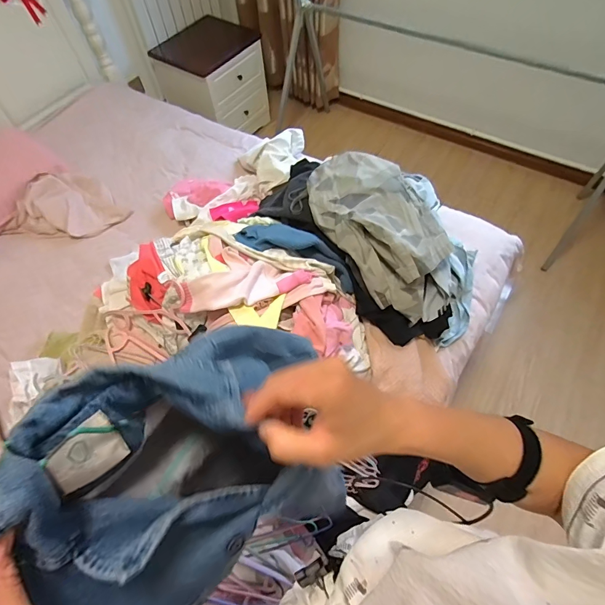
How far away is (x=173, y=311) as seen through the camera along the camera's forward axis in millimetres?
886

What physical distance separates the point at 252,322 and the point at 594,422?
1522 mm

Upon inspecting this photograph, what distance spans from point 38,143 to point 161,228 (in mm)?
725

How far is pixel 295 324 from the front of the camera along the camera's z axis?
2.741ft

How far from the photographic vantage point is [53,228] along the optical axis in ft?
4.572

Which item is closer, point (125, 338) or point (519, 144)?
point (125, 338)

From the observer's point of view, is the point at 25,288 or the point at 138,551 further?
the point at 25,288

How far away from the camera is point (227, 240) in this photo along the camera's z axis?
93.9 centimetres

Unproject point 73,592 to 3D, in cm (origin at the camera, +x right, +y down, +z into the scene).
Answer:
(-17.3, 22.0, 28.5)

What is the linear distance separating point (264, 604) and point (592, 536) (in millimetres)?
732

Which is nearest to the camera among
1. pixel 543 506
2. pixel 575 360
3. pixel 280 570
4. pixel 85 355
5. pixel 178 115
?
pixel 543 506

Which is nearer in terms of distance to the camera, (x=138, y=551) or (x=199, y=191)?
(x=138, y=551)

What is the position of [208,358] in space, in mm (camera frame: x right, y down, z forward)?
(-88, 53, 357)

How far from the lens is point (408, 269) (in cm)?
90.1

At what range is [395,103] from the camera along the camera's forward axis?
2.561 m

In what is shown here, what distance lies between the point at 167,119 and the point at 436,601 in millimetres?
1907

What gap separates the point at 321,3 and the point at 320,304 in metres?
1.776

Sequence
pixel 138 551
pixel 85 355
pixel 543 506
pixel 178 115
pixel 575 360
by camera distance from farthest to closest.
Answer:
pixel 178 115 > pixel 575 360 > pixel 85 355 > pixel 543 506 > pixel 138 551

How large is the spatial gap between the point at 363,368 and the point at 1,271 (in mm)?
1252

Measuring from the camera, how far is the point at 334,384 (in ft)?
0.920

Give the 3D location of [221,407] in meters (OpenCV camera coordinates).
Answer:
(-0.065, 0.085, 0.305)

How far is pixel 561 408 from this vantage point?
1515mm

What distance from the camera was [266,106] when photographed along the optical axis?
2.304m
